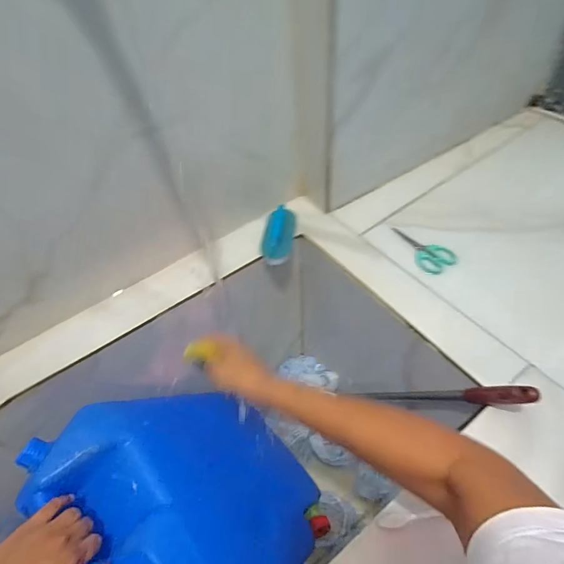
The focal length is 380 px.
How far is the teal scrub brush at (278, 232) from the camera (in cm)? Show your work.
Edge pixels: (283, 205), (271, 265)
True size across the line of sight ≈ 10.9 cm
Apparent size = √((283 - 271)² + (265 - 205)²) = 61 px
Distance from the camera = focal length × true size / apparent size = 380 × 10.9 / 61 = 67.9 cm
